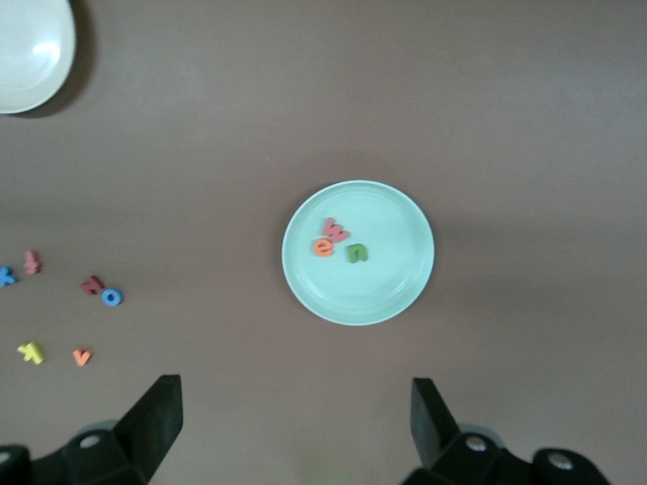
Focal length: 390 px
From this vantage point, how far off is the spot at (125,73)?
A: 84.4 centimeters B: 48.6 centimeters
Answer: B
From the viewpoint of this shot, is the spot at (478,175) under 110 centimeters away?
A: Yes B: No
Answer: A
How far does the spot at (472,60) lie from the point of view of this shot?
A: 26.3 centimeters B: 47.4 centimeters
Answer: B
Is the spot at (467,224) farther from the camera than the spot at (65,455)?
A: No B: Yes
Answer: B
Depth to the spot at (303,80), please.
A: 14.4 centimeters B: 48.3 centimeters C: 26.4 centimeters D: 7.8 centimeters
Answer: B
